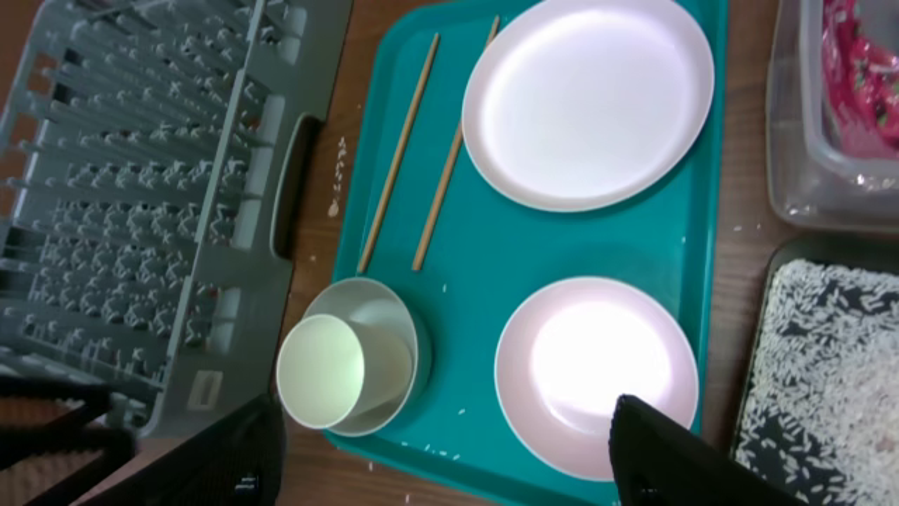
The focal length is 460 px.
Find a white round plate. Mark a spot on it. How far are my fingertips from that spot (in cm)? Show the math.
Where the fingertips would meet: at (444, 418), depth ≈ 9.5 cm
White round plate: at (594, 346), depth ≈ 30.6 cm
Forward = object depth - fingertip depth = 30.6 - 9.5 = 21.1 cm
Right of the fingertips ≈ 10.0 cm
Down from the fingertips ≈ 2.9 cm
Straight-line distance = sqrt(forward^2 + right^2 + down^2) = sqrt(21.1^2 + 10.0^2 + 2.9^2) = 23.5 cm
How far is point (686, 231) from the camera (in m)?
0.311
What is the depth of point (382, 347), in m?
0.320
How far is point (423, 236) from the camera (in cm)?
39.7
